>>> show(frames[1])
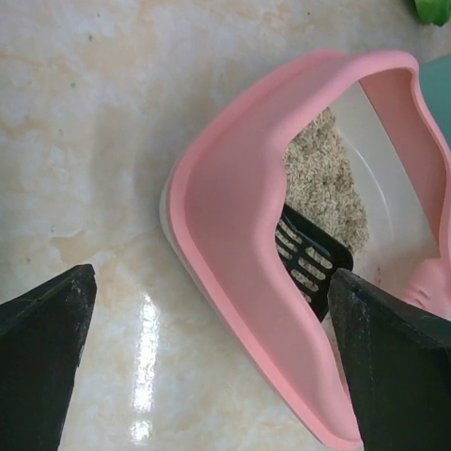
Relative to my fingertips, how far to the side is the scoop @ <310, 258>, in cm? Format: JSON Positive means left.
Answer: {"left_cm": -11.6}
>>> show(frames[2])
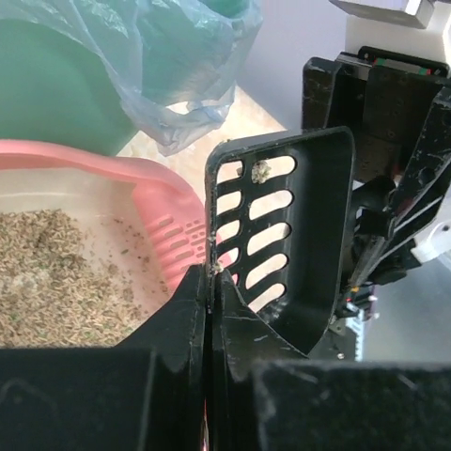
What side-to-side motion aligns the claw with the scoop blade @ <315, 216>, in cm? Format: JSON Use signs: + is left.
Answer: {"left_cm": -5.0}
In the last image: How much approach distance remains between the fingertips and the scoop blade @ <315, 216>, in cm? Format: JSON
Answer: {"answer_cm": 4.3}
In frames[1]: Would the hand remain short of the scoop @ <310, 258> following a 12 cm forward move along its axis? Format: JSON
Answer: {"answer": true}
